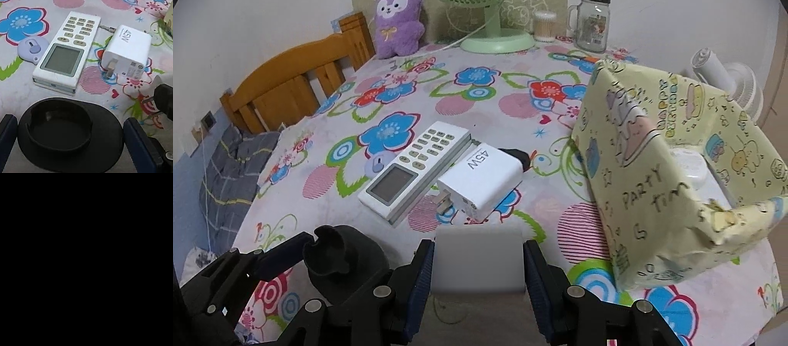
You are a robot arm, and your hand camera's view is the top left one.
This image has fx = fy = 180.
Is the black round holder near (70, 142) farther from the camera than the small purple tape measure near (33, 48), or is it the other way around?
small purple tape measure
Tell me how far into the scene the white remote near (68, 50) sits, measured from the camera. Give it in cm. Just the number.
19.0
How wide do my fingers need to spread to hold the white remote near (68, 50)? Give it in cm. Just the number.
4.4
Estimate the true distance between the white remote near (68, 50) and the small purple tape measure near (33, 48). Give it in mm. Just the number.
42
